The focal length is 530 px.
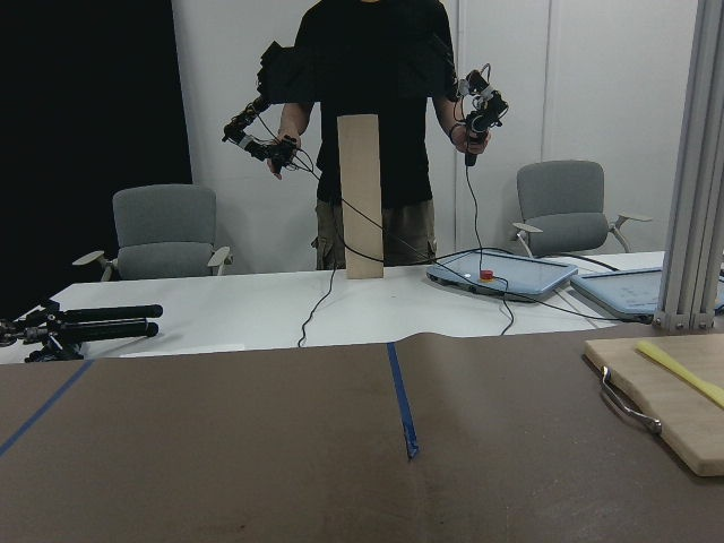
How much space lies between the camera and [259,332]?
3.365ft

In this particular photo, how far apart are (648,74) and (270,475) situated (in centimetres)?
272.1

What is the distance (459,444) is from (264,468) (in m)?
0.182

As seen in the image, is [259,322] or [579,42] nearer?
[259,322]

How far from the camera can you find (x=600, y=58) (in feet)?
8.006

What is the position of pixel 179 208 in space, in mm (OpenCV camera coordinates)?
(-777, -279, 2231)

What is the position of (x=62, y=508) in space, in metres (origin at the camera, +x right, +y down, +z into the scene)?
(-0.250, 0.195, 0.436)

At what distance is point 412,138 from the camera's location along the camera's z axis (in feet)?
5.169

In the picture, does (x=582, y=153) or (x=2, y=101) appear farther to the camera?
(x=582, y=153)

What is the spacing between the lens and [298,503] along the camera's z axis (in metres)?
0.429

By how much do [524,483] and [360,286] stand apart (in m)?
0.840

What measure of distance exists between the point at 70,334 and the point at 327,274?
0.630 metres

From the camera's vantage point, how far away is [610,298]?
1032mm

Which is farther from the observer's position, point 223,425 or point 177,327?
point 177,327

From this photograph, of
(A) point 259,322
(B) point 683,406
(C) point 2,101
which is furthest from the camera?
(C) point 2,101

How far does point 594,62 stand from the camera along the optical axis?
2.445 m

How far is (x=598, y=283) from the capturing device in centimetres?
111.8

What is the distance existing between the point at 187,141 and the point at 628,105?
2.071m

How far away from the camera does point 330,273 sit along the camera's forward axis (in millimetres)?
1365

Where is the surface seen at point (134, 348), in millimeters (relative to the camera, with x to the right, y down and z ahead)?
(-423, 138, 974)

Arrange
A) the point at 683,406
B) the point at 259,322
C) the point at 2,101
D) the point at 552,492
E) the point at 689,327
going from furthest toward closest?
the point at 2,101, the point at 259,322, the point at 689,327, the point at 683,406, the point at 552,492

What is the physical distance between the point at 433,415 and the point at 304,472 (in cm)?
14.9

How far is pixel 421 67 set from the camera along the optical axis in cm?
117.2
